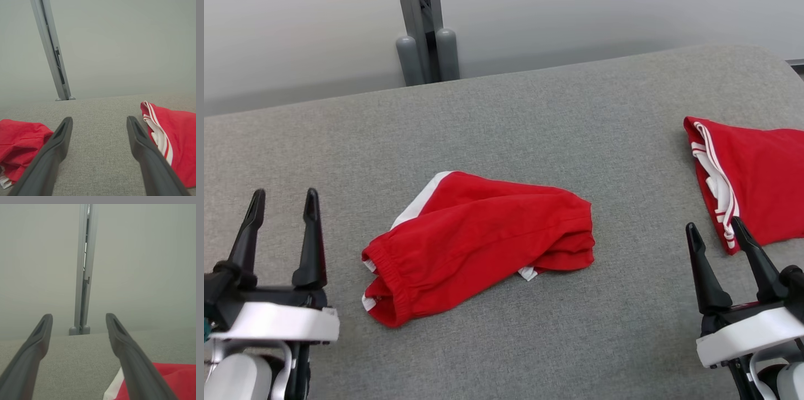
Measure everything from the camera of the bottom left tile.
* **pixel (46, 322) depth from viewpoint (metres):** 0.088
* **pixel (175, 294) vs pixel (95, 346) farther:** pixel (175, 294)
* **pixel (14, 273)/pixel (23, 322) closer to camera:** pixel (14, 273)
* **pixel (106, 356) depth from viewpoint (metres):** 0.328
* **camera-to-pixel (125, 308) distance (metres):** 0.760
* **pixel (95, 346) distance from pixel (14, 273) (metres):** 0.451
